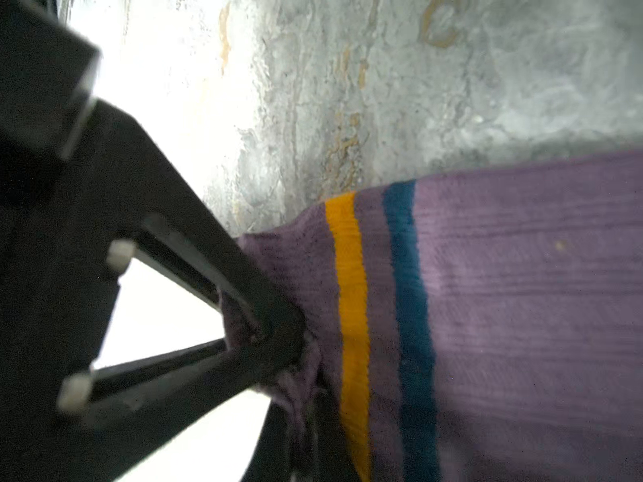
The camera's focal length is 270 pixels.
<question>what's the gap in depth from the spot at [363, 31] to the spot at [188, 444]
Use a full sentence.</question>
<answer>The depth of the spot at [188, 444] minus the depth of the spot at [363, 31] comes out to 41 mm.</answer>
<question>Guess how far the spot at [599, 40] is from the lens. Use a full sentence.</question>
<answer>Along the camera's viewing axis, the spot at [599, 40] is 68 mm out.</answer>
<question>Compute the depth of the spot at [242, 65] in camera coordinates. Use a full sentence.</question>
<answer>The camera sees the spot at [242, 65] at a depth of 114 mm.</answer>
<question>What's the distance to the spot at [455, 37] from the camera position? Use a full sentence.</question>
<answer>The depth of the spot at [455, 37] is 80 mm.</answer>
